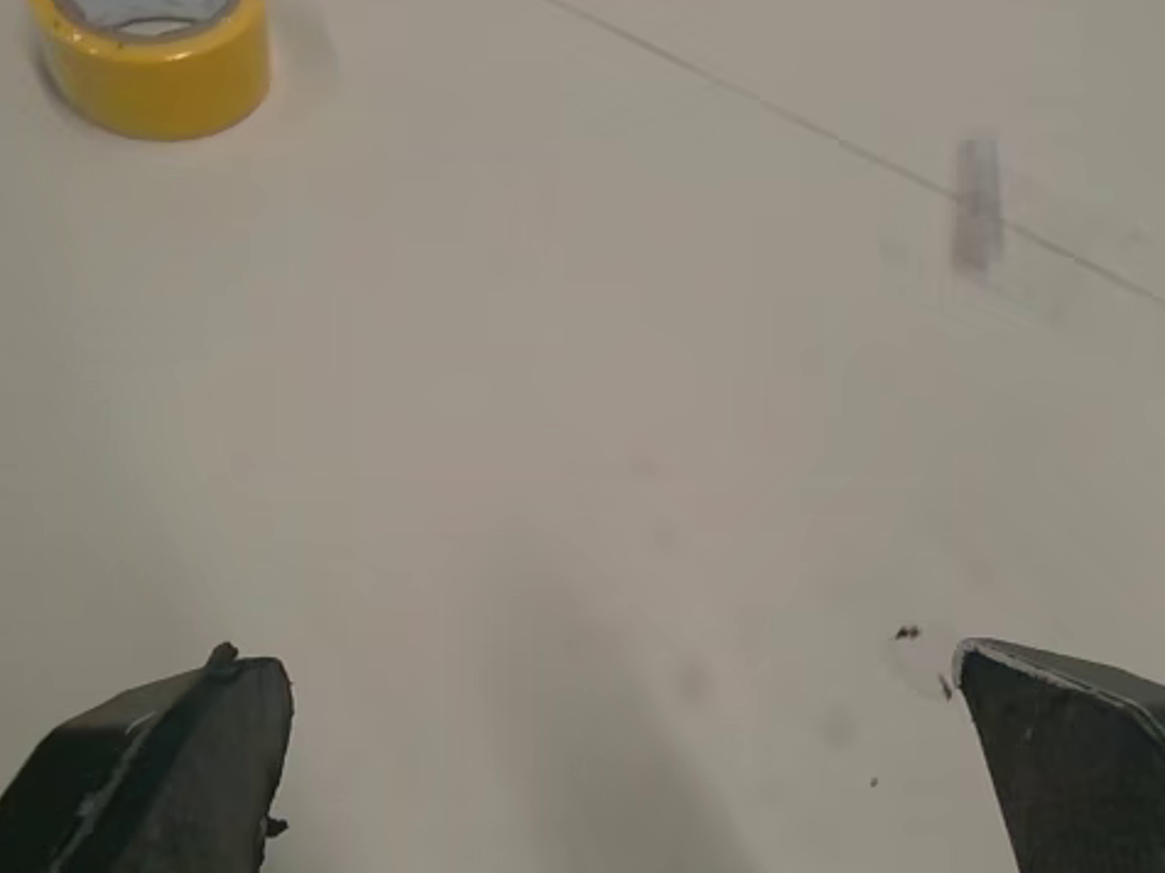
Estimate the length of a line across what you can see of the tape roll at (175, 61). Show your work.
Actual size ≈ 4.3 cm
Endpoints: (45, 61), (268, 61)
Size in the image = 268 − 45 = 223 px
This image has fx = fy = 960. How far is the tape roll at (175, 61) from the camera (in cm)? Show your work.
Distance = focal length × actual size ÷ size in the image = 960 × 4.3 ÷ 223 = 18.5 cm
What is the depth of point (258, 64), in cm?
20.2
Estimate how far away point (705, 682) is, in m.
0.159
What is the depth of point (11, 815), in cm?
6.2
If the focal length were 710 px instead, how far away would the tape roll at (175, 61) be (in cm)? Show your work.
Distance = focal length × actual size ÷ size in the image = 710 × 4.3 ÷ 223 = 13.7 cm
